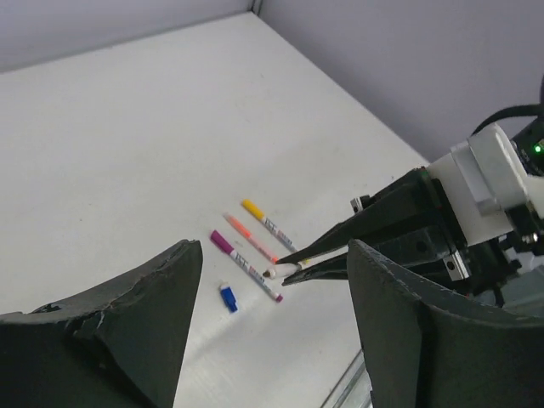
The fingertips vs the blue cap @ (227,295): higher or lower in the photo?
Higher.
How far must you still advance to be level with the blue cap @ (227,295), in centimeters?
Roughly 11.3 centimeters.
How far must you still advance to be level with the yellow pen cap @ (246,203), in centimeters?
Roughly 26.7 centimeters.
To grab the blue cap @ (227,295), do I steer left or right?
Left.
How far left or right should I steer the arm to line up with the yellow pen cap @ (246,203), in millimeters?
45 millimeters left.
